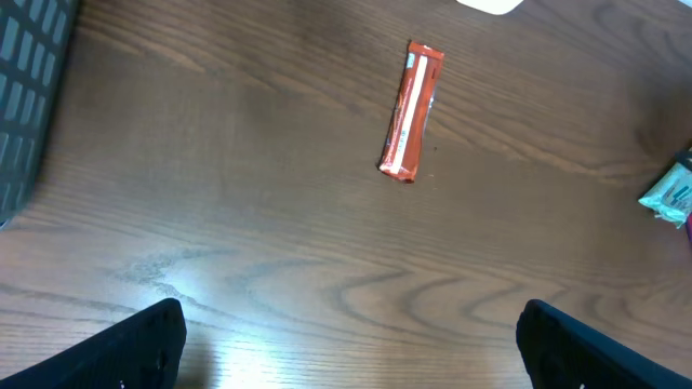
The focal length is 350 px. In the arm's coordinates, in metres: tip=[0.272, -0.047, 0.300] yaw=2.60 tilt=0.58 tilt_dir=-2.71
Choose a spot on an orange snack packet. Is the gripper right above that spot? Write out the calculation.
Orange snack packet: pixel (400, 161)
Spot straight below the gripper: (251, 228)
Error right in the picture ~ 0.180 m
Error up in the picture ~ 0.081 m
Picture right, in the arm's axes = (cos(yaw), sin(yaw)) = (cos(2.60), sin(2.60)) = (-0.857, 0.516)
Picture up, in the arm's axes = (-sin(yaw), cos(yaw)) = (-0.516, -0.857)
Move = error right * picture right + error up * picture up = 0.180 * (-0.857, 0.516) + 0.081 * (-0.516, -0.857) = (-0.196, 0.023) m
Target = tip + move = (0.272, -0.047) + (-0.196, 0.023) = (0.076, -0.024) m
Length of the move = sqrt((-0.196)**2 + 0.023**2) = 0.197 m
Lined up (within 0.02 m)? 0.197 >= 0.02, so no
